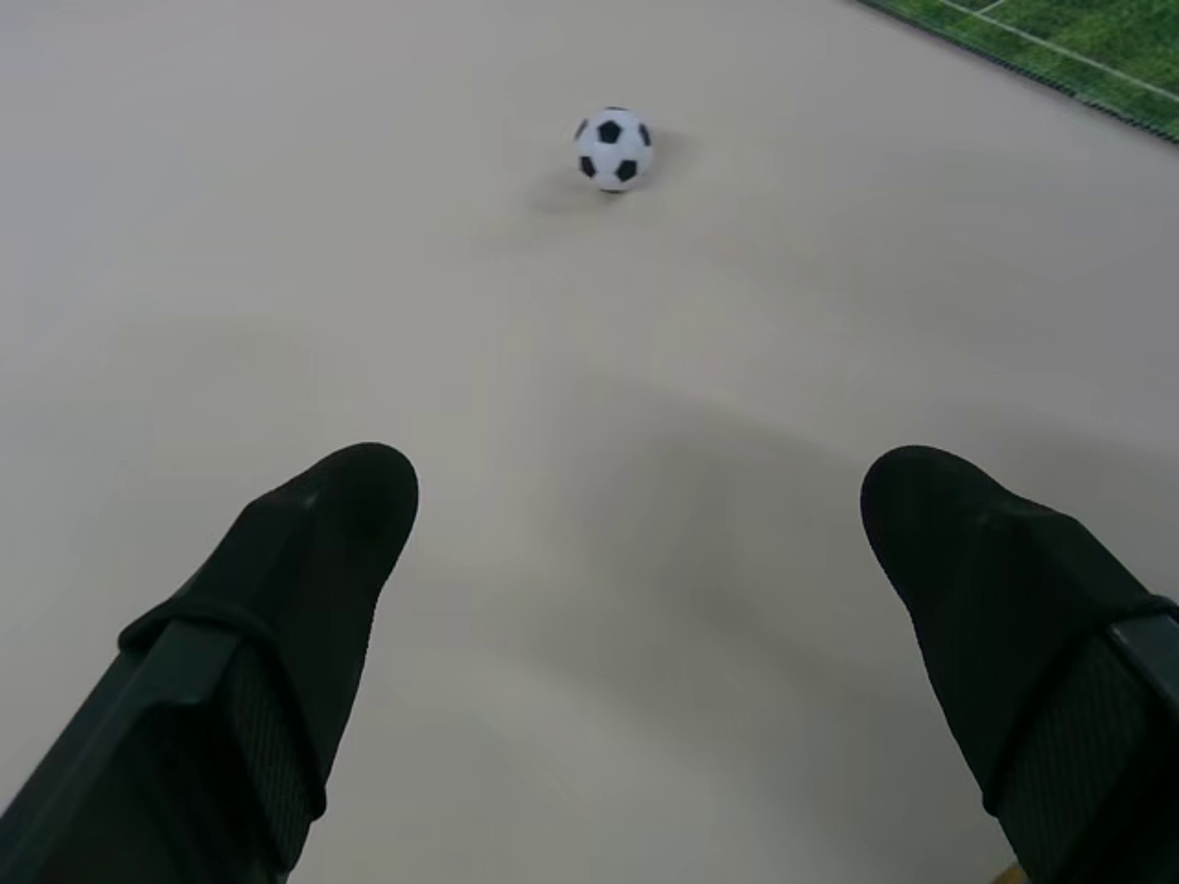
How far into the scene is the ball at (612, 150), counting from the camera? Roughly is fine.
About 21 centimetres
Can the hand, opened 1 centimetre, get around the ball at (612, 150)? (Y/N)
N
